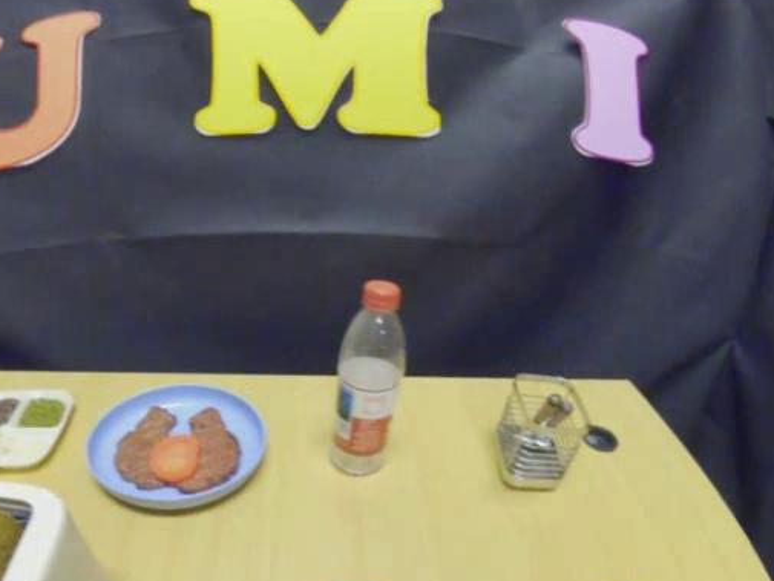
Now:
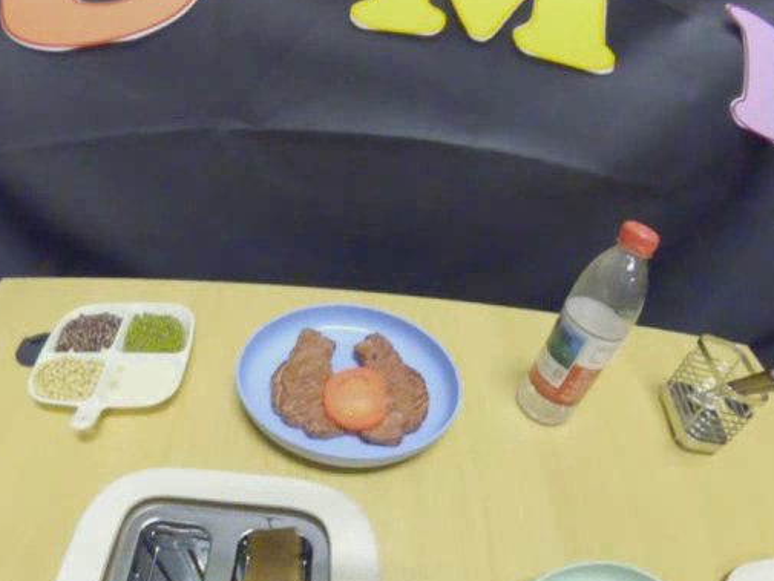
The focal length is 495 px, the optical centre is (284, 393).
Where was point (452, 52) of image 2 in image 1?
[286, 144]
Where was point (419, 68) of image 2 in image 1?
[258, 164]
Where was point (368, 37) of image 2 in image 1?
[212, 142]
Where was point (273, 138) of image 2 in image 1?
[141, 246]
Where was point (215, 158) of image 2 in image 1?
[98, 266]
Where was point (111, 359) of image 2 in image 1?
[6, 432]
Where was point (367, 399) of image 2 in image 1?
[183, 458]
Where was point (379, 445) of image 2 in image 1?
[188, 493]
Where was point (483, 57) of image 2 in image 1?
[314, 143]
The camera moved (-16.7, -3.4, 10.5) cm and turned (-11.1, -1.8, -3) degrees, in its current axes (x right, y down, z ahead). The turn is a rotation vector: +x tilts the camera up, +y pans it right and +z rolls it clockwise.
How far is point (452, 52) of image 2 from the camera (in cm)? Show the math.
Match in image 1: (286, 144)
Lens distortion: too large to triangulate
Estimated depth ≈ 43.6 cm
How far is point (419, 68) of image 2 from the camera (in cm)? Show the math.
Match in image 1: (258, 164)
Lens distortion: too large to triangulate
Estimated depth ≈ 46.1 cm
